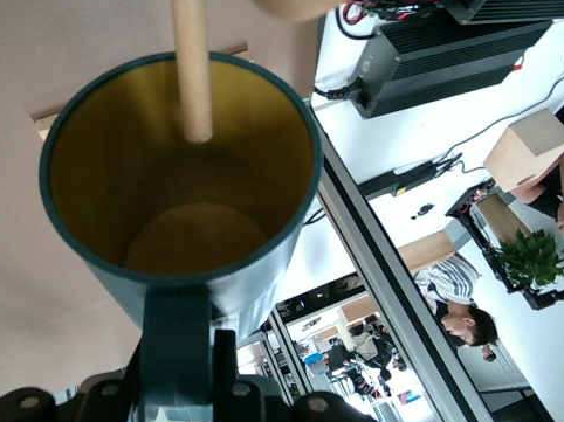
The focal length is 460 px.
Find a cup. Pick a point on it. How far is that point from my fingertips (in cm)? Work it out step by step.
Where the fingertips would meet: pixel (187, 371), depth ≈ 16.4 cm
Cup: pixel (184, 227), depth ≈ 21.1 cm
Forward = object depth - fingertip depth = 21.1 - 16.4 = 4.7 cm
Right of the fingertips ≈ -0.4 cm
Down from the fingertips ≈ -5.0 cm
Total distance = √(forward² + right² + down²) = √(4.7² + (-0.4)² + (-5.0)²) = 6.9 cm
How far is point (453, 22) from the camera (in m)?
0.561
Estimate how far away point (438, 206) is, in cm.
138.7
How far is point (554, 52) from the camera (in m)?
0.784
